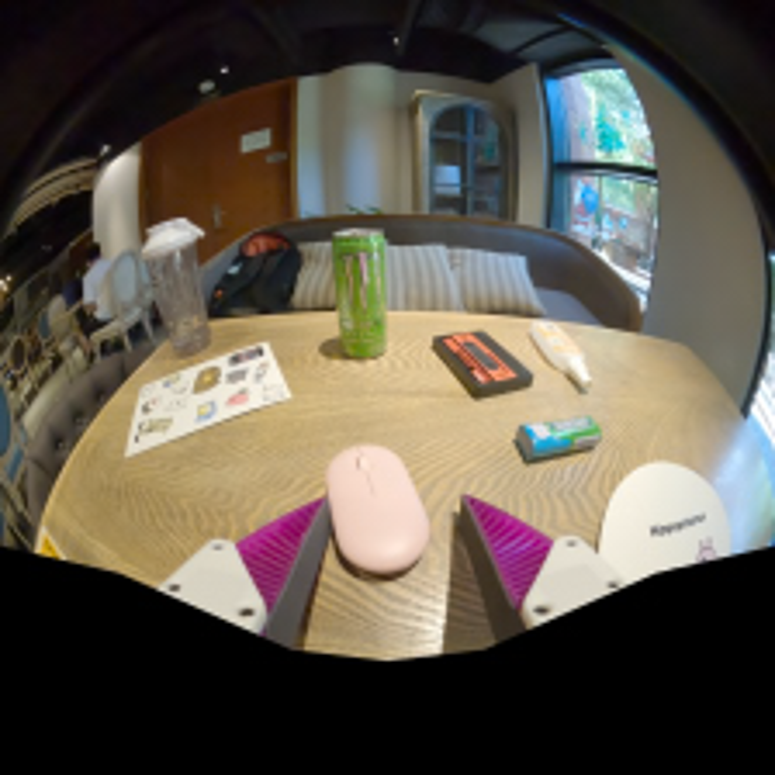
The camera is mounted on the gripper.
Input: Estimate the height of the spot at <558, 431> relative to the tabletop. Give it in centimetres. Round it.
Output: about 2 cm
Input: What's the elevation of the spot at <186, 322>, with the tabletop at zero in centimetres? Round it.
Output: about 6 cm
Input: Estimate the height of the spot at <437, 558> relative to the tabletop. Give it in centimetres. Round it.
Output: about 0 cm
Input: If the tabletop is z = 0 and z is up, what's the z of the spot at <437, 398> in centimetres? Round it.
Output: about 0 cm
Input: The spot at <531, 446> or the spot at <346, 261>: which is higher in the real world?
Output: the spot at <346, 261>
